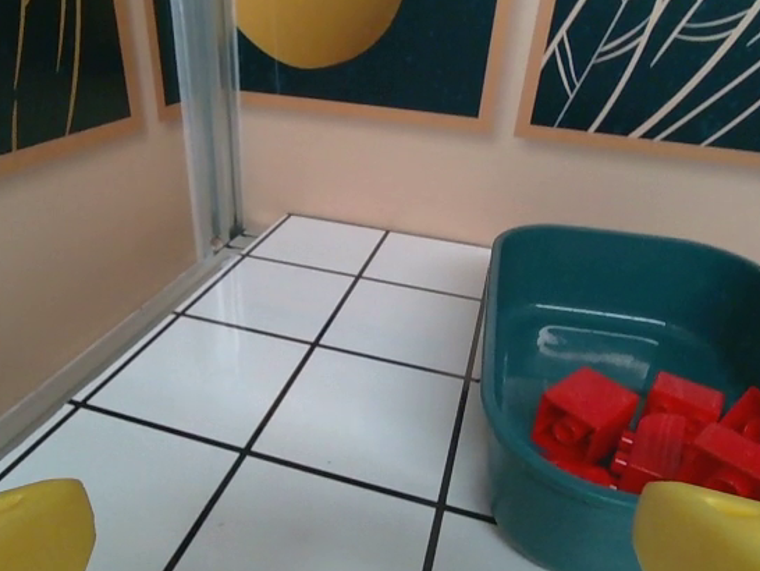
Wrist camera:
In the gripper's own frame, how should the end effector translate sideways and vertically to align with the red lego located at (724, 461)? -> right 13.3 centimetres and down 6.6 centimetres
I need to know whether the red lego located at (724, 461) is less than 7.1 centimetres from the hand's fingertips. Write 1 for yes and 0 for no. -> 0
